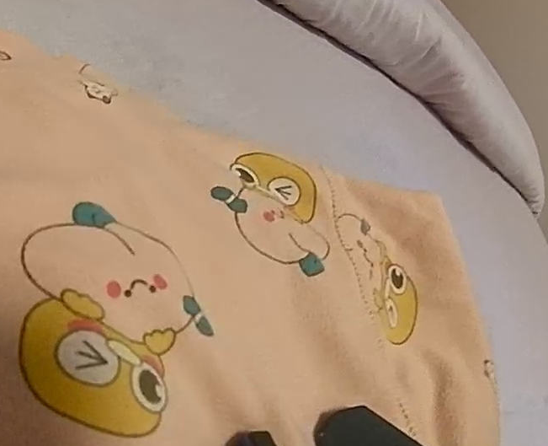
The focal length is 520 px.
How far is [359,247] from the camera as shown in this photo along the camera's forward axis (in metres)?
0.20

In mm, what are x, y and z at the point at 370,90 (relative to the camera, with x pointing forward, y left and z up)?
(402, -81, 106)

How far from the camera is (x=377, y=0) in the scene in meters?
0.40

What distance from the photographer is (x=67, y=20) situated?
0.19 m

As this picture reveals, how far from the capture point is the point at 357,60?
43.1 centimetres

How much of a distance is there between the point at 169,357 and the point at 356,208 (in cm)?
13.2

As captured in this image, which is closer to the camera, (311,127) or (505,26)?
(311,127)

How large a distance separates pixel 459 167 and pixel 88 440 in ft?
1.52

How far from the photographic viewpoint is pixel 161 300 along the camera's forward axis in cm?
10.9

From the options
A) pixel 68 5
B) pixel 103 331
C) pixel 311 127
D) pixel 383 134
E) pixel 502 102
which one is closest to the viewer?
pixel 103 331

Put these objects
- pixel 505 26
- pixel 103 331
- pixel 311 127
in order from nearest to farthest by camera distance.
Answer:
pixel 103 331 → pixel 311 127 → pixel 505 26

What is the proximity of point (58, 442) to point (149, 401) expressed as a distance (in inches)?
0.76

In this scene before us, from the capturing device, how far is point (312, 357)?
0.15 metres

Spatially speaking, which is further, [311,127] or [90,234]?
[311,127]

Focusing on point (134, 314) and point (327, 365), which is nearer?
point (134, 314)

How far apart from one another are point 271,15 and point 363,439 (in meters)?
0.30

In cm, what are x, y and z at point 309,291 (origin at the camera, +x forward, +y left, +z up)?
(16.5, -1.1, -2.1)

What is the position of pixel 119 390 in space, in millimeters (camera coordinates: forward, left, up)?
(82, 26, -29)

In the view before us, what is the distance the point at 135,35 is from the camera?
0.22 meters

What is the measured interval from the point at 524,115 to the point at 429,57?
0.78 metres

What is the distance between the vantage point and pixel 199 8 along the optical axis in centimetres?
27.7

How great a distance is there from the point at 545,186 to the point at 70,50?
1120 mm

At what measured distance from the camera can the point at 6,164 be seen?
104 millimetres
